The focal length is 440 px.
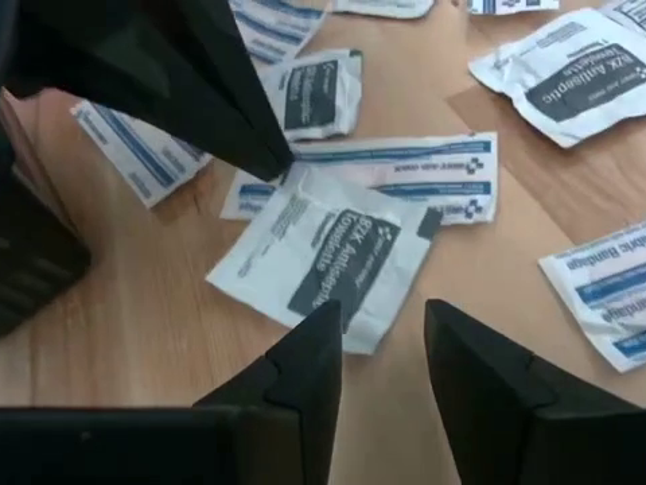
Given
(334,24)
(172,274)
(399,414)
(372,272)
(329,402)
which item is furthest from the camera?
(334,24)

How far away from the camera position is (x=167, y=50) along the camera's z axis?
119 millimetres

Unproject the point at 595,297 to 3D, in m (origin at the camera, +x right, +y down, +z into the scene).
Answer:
(0.070, 0.014, 0.108)

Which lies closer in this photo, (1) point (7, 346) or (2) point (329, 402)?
(2) point (329, 402)

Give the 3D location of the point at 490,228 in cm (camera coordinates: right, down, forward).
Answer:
(5.0, -0.4, 12.6)

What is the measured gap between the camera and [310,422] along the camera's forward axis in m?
0.06

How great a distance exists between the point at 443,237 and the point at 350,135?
0.183 ft

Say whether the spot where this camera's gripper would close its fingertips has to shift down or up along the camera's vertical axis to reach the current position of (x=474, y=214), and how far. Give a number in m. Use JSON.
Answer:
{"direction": "up", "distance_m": 0.028}

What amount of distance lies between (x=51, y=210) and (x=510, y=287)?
0.14 m

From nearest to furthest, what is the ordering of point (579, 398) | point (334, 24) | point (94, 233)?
point (579, 398) → point (94, 233) → point (334, 24)

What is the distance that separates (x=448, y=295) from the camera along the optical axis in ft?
0.39

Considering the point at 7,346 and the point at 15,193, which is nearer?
the point at 15,193

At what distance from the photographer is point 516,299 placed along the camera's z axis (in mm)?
114

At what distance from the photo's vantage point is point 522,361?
0.07 m

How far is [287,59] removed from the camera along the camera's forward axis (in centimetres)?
19.3

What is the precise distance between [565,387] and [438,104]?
12.0 cm

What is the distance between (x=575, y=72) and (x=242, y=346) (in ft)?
0.47

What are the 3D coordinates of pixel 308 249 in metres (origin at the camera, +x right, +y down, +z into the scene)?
(-0.004, 0.002, 0.140)

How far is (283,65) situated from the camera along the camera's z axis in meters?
0.19

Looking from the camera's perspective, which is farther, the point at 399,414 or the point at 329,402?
the point at 399,414

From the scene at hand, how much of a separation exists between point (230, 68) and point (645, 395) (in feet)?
0.44

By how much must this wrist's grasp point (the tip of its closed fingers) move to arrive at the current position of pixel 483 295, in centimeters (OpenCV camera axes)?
(2.8, -0.6, 0.8)

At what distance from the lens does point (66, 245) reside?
0.477 feet

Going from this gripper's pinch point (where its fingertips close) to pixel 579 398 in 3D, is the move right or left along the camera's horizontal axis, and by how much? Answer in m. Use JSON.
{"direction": "right", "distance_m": 0.020}

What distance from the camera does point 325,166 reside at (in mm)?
156

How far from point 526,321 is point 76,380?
0.14 metres

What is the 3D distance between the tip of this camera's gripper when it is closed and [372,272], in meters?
0.02
